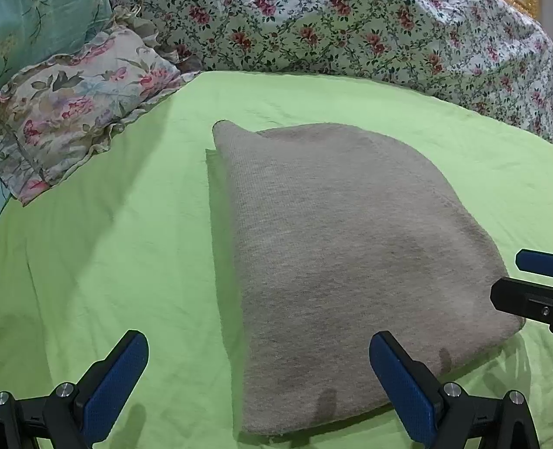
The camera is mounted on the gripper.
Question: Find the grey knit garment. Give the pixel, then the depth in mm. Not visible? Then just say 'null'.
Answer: (350,259), 169 mm

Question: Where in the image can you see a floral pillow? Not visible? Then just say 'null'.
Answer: (73,111)

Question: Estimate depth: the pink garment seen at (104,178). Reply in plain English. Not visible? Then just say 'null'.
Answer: null

